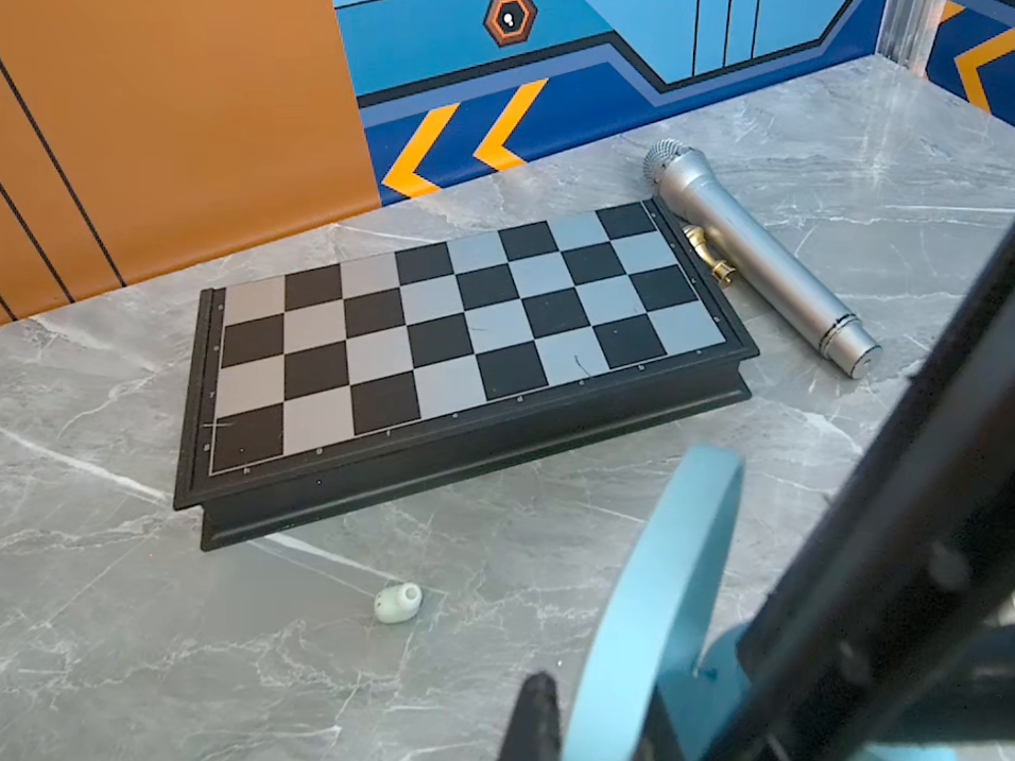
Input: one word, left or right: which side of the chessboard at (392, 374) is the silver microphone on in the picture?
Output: right
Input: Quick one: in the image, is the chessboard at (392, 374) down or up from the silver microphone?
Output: down
